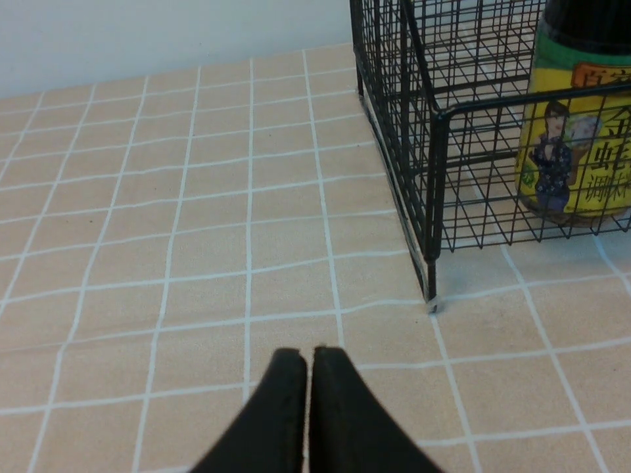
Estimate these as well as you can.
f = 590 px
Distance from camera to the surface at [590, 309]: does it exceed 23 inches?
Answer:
No
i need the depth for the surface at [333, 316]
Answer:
12.0 inches
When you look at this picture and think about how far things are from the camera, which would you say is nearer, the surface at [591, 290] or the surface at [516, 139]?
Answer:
The surface at [591, 290]
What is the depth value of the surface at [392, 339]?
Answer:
11.4 inches
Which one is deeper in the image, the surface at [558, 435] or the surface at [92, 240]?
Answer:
The surface at [92, 240]
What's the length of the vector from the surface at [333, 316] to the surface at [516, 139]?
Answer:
7.6 inches
